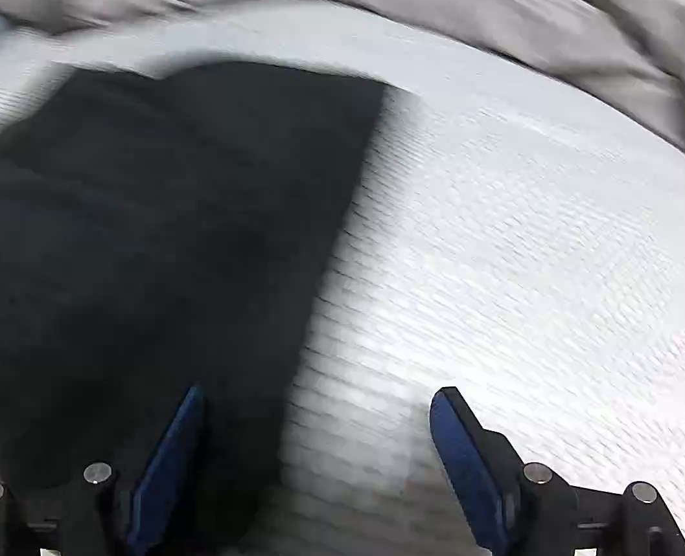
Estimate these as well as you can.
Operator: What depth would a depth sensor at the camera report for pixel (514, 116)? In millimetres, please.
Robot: From where the picture was taken, pixel (514, 116) is about 315mm away.
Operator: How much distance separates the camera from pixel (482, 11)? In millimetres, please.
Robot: By my estimate, pixel (482, 11) is 394mm from the camera.
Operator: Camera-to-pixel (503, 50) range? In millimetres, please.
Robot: The range from the camera to pixel (503, 50) is 399mm.
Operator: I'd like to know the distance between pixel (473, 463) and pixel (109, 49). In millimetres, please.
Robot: Measured point to point, pixel (473, 463) and pixel (109, 49) are 523mm apart.
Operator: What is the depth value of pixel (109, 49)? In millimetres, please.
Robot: Measured from the camera, pixel (109, 49) is 362mm away.
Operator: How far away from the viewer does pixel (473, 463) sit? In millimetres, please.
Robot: The camera's distance to pixel (473, 463) comes out to 84mm.
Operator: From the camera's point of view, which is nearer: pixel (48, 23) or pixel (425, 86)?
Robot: In the comparison between pixel (48, 23) and pixel (425, 86), the closer to the camera is pixel (425, 86).
